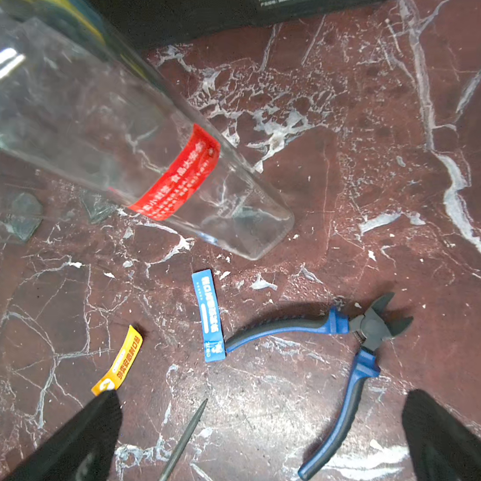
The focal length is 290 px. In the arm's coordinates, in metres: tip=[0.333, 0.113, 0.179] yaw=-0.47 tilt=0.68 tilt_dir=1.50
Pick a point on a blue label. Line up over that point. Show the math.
Blue label: pixel (204, 284)
Going straight down, the gripper lands at: (317, 335)
Error right in the image ≈ -0.111 m
Error up in the image ≈ 0.038 m
Image right, in the arm's axes = (cos(yaw), sin(yaw)) = (cos(-0.47), sin(-0.47)) = (0.892, -0.453)
Image up, in the arm's axes = (-sin(yaw), cos(yaw)) = (0.453, 0.892)
Move = error right · image right + error up · image up = -0.111 · (0.892, -0.453) + 0.038 · (0.453, 0.892) = (-0.082, 0.084) m
New position = tip + move = (0.333, 0.113) + (-0.082, 0.084) = (0.251, 0.197) m
Distance to move = √((-0.082)² + 0.084²) = 0.117 m
Lined up before moving (within 0.02 m)? 0.117 ≥ 0.02, so no
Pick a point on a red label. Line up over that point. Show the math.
Red label: pixel (195, 162)
Going straight down, the gripper lands at: (317, 335)
Error right in the image ≈ -0.039 m
Error up in the image ≈ 0.090 m
Image right, in the arm's axes = (cos(yaw), sin(yaw)) = (cos(-0.47), sin(-0.47)) = (0.892, -0.453)
Image up, in the arm's axes = (-sin(yaw), cos(yaw)) = (0.453, 0.892)
Move = error right · image right + error up · image up = -0.039 · (0.892, -0.453) + 0.090 · (0.453, 0.892) = (0.006, 0.098) m
New position = tip + move = (0.333, 0.113) + (0.006, 0.098) = (0.339, 0.211) m
Distance to move = √(0.006² + 0.098²) = 0.098 m
Lined up before moving (within 0.02 m)? 0.098 ≥ 0.02, so no
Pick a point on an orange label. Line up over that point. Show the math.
Orange label: pixel (108, 378)
Going straight down, the gripper lands at: (317, 335)
Error right in the image ≈ -0.228 m
Error up in the image ≈ -0.057 m
Image right, in the arm's axes = (cos(yaw), sin(yaw)) = (cos(-0.47), sin(-0.47)) = (0.892, -0.453)
Image up, in the arm's axes = (-sin(yaw), cos(yaw)) = (0.453, 0.892)
Move = error right · image right + error up · image up = -0.228 · (0.892, -0.453) + (-0.057) · (0.453, 0.892) = (-0.229, 0.052) m
New position = tip + move = (0.333, 0.113) + (-0.229, 0.052) = (0.104, 0.165) m
Distance to move = √((-0.229)² + 0.052²) = 0.235 m
Lined up before moving (within 0.02 m)? 0.235 ≥ 0.02, so no
